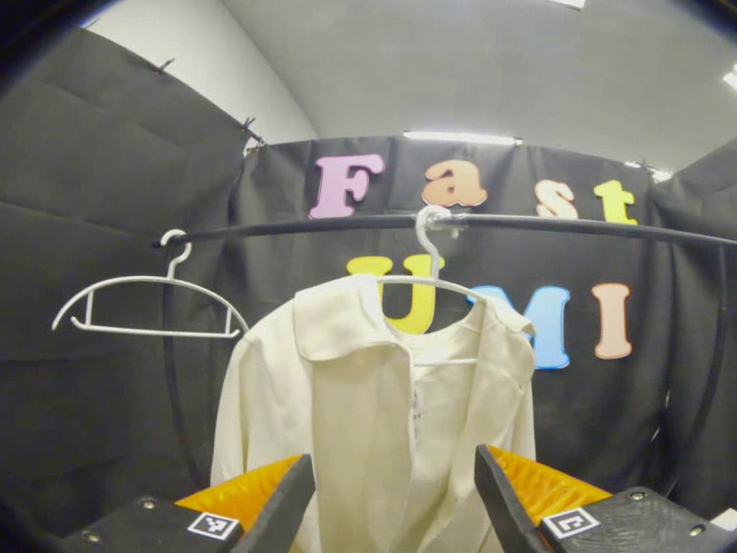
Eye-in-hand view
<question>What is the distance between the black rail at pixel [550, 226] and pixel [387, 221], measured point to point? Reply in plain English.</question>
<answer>Straight-line distance, the black rail at pixel [550, 226] to pixel [387, 221]: 213 mm.</answer>
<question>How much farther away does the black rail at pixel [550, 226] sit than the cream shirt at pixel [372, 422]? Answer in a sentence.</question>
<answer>The depth of the black rail at pixel [550, 226] exceeds that of the cream shirt at pixel [372, 422] by 71 mm.</answer>
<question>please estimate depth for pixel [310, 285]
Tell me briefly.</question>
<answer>The camera sees pixel [310, 285] at a depth of 1097 mm.</answer>
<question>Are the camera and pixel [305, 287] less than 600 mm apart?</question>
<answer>nope</answer>
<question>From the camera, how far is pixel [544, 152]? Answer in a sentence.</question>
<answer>From where the picture was taken, pixel [544, 152] is about 927 mm away.</answer>
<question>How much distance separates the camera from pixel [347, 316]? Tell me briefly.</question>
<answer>Pixel [347, 316] lies at roughly 269 mm from the camera.</answer>
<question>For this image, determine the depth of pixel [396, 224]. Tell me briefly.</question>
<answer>The picture puts pixel [396, 224] at a depth of 397 mm.</answer>
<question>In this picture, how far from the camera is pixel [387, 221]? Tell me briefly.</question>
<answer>The depth of pixel [387, 221] is 399 mm.</answer>
